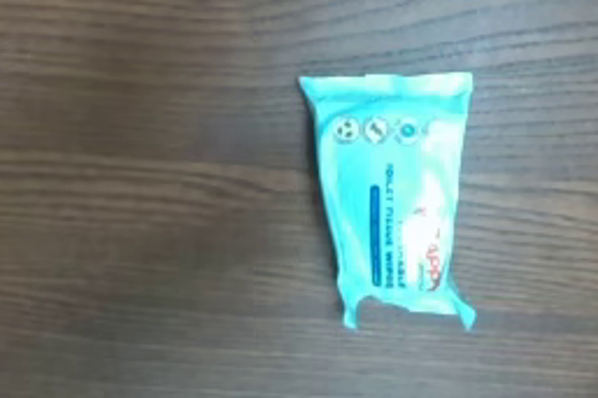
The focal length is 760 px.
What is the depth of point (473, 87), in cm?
40.6
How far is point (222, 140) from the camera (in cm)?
40.0
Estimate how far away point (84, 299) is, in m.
0.396
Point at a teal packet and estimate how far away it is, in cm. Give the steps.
Position in the image: (387, 119)
Edges: (386, 74), (390, 302)
Apparent size = sqrt((390 - 386)**2 + (302 - 74)**2) = 228 px
Physical size ~ 11.5 cm
Depth = focal length * physical size / apparent size = 760 * 11.5 / 228 = 38.3 cm
